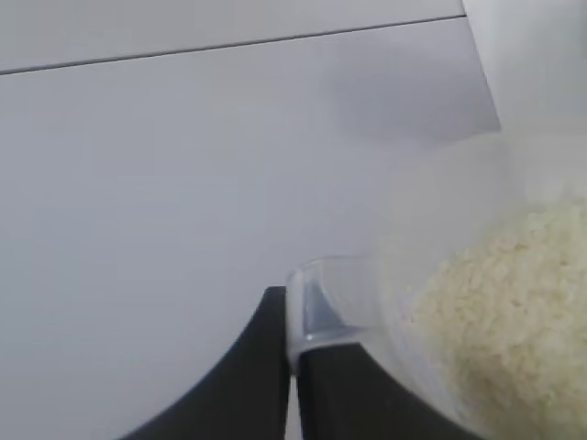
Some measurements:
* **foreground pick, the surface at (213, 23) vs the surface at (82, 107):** The surface at (82, 107).
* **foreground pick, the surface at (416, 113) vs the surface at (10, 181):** The surface at (10, 181).
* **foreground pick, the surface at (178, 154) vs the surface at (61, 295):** The surface at (61, 295).
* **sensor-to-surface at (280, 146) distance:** 352 mm.
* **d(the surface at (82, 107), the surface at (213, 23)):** 116 mm.
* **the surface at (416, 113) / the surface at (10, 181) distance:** 302 mm.
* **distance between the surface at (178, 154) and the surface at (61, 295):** 114 mm.
